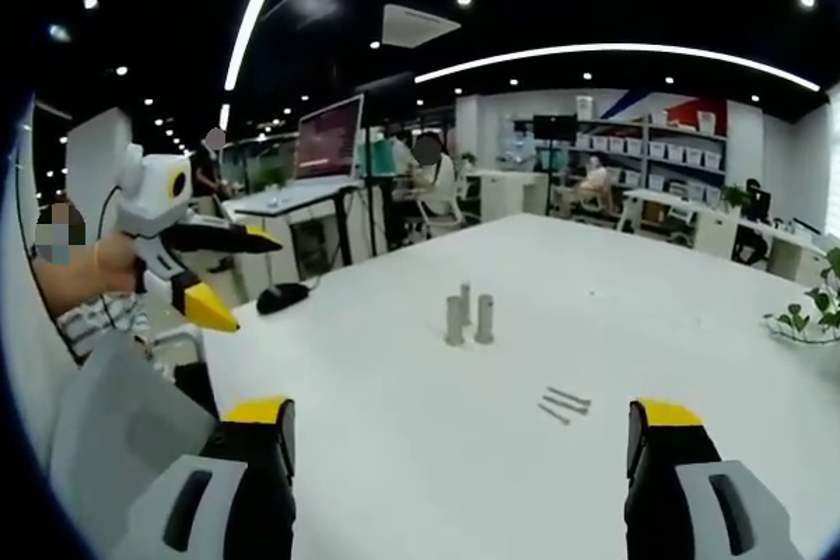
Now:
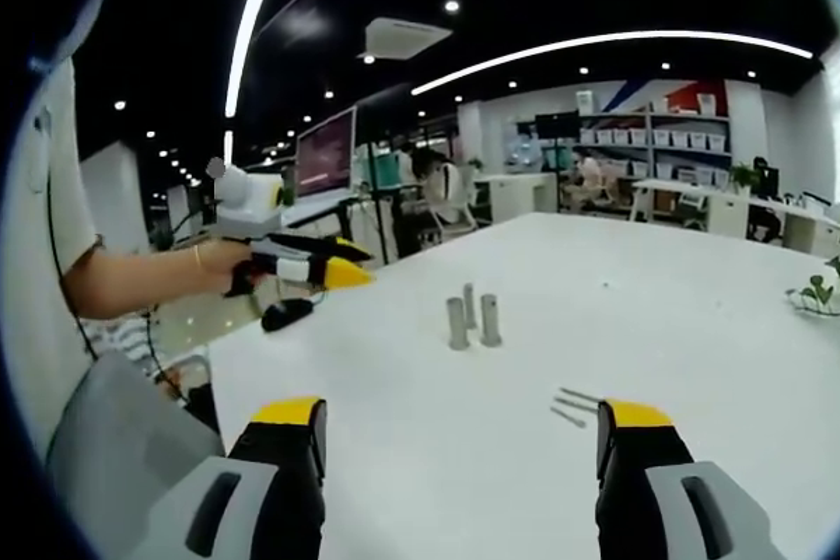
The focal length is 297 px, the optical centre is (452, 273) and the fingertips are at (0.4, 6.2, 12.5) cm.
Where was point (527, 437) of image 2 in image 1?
[517, 431]
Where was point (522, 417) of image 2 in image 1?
[514, 413]
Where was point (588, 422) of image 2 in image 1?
[573, 420]
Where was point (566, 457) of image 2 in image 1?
[554, 455]
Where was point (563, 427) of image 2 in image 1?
[551, 424]
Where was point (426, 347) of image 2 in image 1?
[420, 340]
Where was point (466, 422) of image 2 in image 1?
[461, 414]
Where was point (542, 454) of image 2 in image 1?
[532, 448]
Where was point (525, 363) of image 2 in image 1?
[517, 362]
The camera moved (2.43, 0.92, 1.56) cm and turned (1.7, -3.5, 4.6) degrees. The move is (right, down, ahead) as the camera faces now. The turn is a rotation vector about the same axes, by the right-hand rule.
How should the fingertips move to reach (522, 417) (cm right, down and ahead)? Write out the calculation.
Match in image 1: (514, 413)
Lens distortion: significant, but it mostly cancels in the depth
Corrected for the turn = (514, 413) rotated by (-1.7, 3.5, -4.6) degrees = (546, 420)
Disparity in x = 546 - 522 = 24 px
Pixels from centre = 546 - 452 = 94 px
Depth = (focal length × move right - pixels from centre × move ahead) / disparity = (297 × 2.43 - 94 × 1.56) / 24 = (721.71 - 146.64) / 24 = 575.07 / 24 = 24.0 cm
Right of the camera ≈ 6.3 cm
Down from the camera ≈ 13.0 cm
Offset = (right, down, depth) - fingertips = (6.3, 13.0, 24.0) - (0.4, 6.2, 12.5) = (5.9, 6.8, 11.5) cm
Between the fingers? no
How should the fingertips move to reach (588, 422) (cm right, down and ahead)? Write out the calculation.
Match in image 1: (573, 420)
Lens distortion: significant, but it mostly cancels in the depth
Corrected for the turn = (573, 420) rotated by (-1.7, 3.5, -4.6) degrees = (609, 424)
Disparity in x = 609 - 588 = 21 px
Pixels from centre = 609 - 452 = 157 px
Depth = (focal length × move right - pixels from centre × move ahead) / disparity = (297 × 2.43 - 157 × 1.56) / 21 = (721.71 - 244.92) / 21 = 476.79 / 21 = 22.7 cm
Right of the camera ≈ 12.4 cm
Down from the camera ≈ 13.6 cm
Offset = (right, down, depth) - fingertips = (12.4, 13.6, 22.7) - (0.4, 6.2, 12.5) = (12.0, 7.4, 10.2) cm
Between the fingers? no
